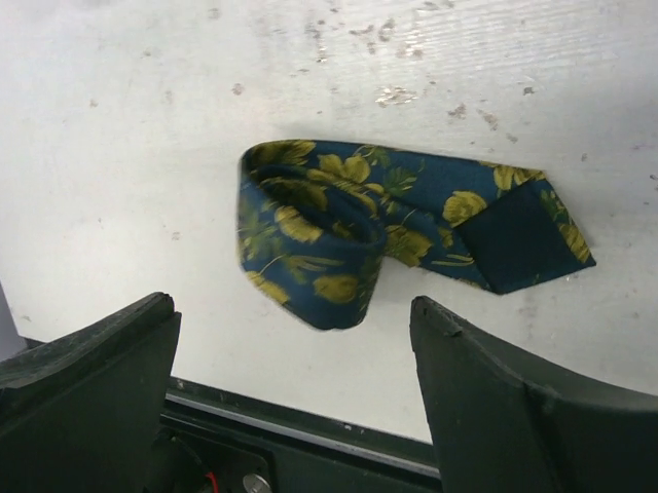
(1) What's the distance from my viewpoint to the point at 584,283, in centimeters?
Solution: 23.2 cm from the camera.
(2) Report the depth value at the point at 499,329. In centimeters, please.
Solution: Approximately 25.8 cm.
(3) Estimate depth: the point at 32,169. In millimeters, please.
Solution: It's 394 mm away.
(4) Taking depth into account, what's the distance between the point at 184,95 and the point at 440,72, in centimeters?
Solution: Approximately 17.0 cm.
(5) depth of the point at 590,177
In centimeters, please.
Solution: 21.6 cm, roughly.
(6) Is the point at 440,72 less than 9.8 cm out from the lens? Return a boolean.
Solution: false
